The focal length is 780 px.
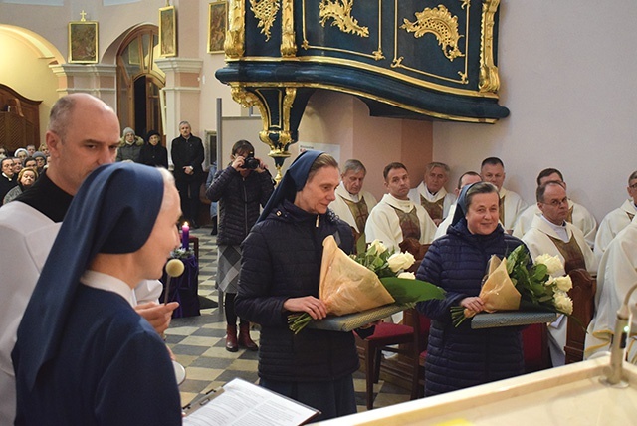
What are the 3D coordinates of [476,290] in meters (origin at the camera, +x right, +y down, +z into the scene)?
(0.77, 0.38, 3.79)

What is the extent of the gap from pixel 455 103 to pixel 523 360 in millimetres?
3916

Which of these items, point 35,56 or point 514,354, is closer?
point 514,354

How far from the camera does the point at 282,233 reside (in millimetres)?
3328

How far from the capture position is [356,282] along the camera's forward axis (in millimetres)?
3193

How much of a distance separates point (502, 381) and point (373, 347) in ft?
9.19

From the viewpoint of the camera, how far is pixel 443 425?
2088mm

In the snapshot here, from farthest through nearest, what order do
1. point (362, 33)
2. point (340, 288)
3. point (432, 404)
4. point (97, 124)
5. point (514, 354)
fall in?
1. point (362, 33)
2. point (514, 354)
3. point (340, 288)
4. point (97, 124)
5. point (432, 404)

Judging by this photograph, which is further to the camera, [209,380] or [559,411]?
[209,380]

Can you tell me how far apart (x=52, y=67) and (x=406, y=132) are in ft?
47.3

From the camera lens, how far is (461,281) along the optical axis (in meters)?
3.80

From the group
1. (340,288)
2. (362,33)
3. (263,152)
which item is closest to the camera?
(340,288)

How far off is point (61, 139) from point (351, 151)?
5416 millimetres

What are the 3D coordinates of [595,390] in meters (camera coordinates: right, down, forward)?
(0.86, 0.55, 2.40)

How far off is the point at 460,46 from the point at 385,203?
175 cm

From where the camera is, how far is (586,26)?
7016 millimetres

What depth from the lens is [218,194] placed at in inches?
258

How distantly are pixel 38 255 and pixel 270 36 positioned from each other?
4.55 metres

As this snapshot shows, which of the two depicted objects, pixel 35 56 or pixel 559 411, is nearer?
pixel 559 411

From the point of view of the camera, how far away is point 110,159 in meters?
2.59

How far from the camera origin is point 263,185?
6.68 m

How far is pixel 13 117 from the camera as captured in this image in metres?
20.9

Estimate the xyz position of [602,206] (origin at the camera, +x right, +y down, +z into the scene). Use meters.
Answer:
(2.57, -0.06, 7.04)
